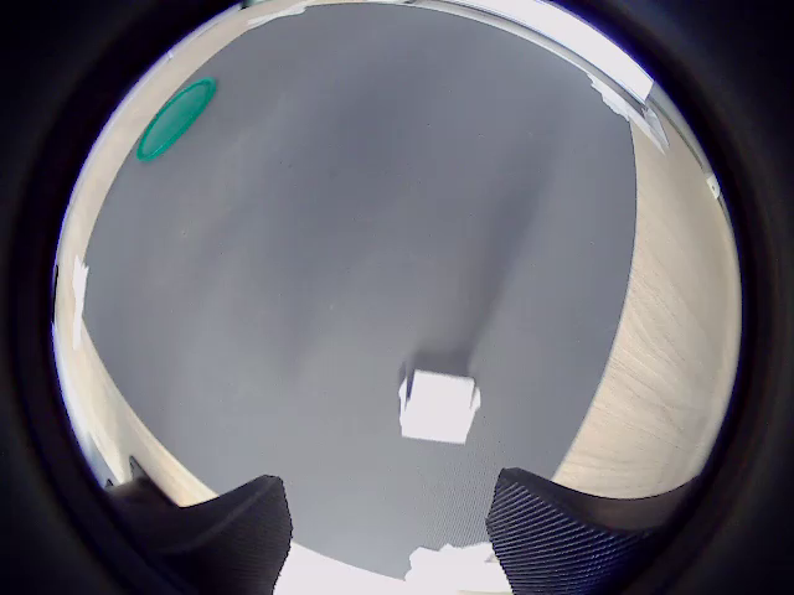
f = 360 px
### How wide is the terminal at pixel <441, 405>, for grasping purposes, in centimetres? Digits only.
3.0

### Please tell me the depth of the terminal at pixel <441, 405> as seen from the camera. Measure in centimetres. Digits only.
12.7

